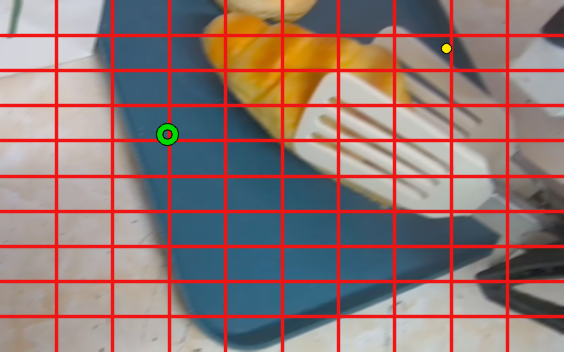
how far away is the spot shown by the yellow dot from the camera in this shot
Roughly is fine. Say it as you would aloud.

Forty-one centimetres

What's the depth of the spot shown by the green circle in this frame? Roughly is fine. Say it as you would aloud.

Twenty-eight centimetres

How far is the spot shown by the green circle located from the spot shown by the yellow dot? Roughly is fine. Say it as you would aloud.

Twenty-four centimetres

